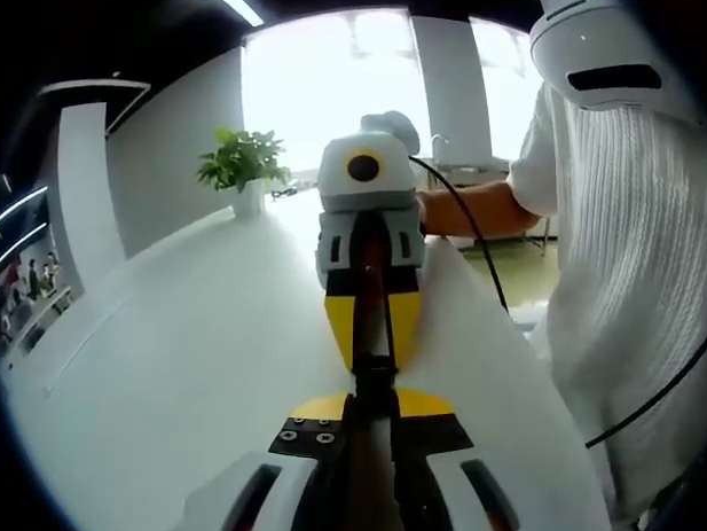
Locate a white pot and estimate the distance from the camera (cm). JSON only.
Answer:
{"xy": [249, 201], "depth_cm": 79.7}

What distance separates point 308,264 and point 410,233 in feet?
0.55

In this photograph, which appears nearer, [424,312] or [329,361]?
[329,361]

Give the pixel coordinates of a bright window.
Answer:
(330, 84)

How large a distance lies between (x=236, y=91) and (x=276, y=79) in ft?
1.33

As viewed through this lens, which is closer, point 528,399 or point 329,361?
point 528,399

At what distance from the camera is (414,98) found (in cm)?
185.7

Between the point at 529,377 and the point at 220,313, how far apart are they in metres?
0.28

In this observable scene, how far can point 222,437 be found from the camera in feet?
0.34

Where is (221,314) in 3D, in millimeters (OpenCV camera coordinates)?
(-143, 51, 230)

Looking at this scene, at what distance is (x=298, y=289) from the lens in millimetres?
259

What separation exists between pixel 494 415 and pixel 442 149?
7.592 ft

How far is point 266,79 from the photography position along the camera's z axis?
174.7cm

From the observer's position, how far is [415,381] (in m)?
0.13

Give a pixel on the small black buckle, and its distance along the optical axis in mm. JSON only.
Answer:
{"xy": [372, 369], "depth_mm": 132}

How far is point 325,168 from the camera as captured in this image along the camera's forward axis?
7.13 inches

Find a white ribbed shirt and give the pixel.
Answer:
(627, 279)

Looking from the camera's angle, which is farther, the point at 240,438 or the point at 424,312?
the point at 424,312

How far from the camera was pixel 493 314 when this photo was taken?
0.571 ft

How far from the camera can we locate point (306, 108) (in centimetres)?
193.4

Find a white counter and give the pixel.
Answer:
(158,369)

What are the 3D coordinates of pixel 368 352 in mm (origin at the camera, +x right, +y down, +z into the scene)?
(10, 61, 161)
